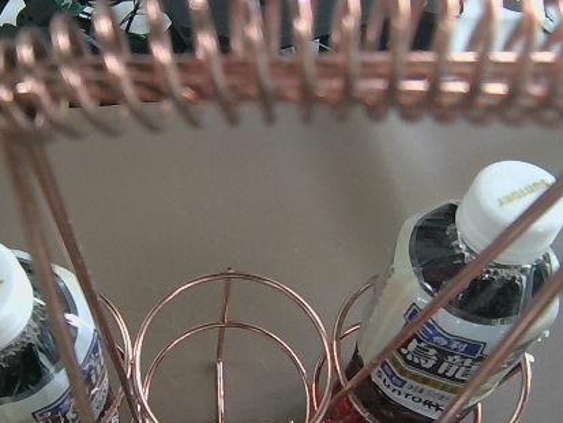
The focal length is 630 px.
Need depth of pixel 424,146 from the camera. [centimetres] Answer in a sentence. Its depth is about 50.8 cm.
Which has more distance from the camera: pixel 12,22 or pixel 505,288? Tell me briefly. Looks like pixel 12,22.
Which is more close to camera, pixel 559,289 or pixel 510,412? Answer in a sentence. That would be pixel 559,289.
Distance, pixel 424,146 to pixel 12,22 (centimetres)? Tell me briefly. 42.5 cm or so.
What's the z-distance of pixel 113,330 from the camera (centimetres)? Answer in a sentence. Pixel 113,330 sits about 38.7 cm away.
Need depth of pixel 451,173 from the camera. [centimetres] Answer in a sentence. That's 49.5 cm.
